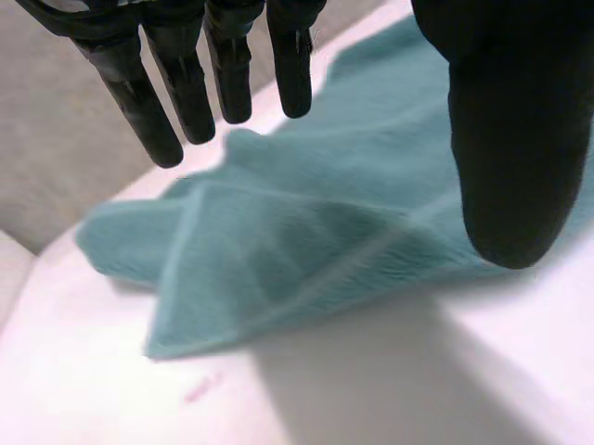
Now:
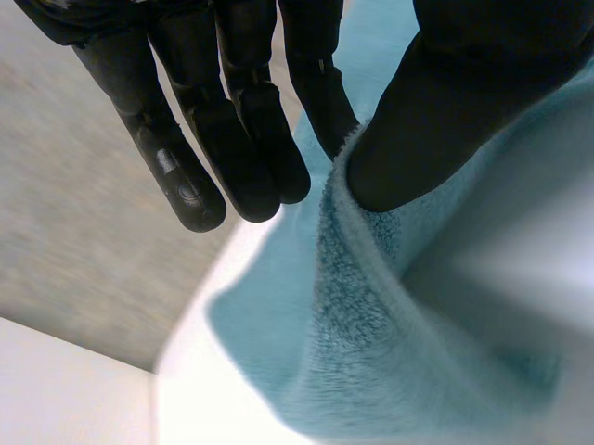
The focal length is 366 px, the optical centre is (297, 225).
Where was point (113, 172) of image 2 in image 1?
[61, 59]
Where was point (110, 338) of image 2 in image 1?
[6, 210]
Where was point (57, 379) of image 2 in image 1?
out of view
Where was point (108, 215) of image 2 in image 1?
[42, 97]
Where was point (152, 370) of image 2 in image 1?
[38, 254]
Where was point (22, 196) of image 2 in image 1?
out of view
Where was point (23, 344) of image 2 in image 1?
out of view
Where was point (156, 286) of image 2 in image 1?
[68, 181]
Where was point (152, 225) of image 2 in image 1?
[84, 124]
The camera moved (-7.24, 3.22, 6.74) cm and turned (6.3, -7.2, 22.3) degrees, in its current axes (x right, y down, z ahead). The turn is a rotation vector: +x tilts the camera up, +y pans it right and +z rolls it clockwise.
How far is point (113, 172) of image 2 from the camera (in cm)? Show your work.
Same point in image 1: (61, 59)
Lens distortion: small
With the camera's turn undone = (61, 59) rotated by (-6.3, 7.2, -22.3) degrees = (94, 196)
Disparity in y = 196 - 172 = 24 px
Pixels from centre = 196 - 225 = -29 px
Depth = (focal length × move down - pixels from centre × move ahead) / disparity = (366 × 3.22 - (-29) × 6.74) / 24 = (1178.52 - (-195.46)) / 24 = 1373.98 / 24 = 57.2 cm
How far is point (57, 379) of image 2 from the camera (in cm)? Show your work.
Same point in image 1: out of view, so can't triangulate
Depth by eye ≈ 48.5 cm
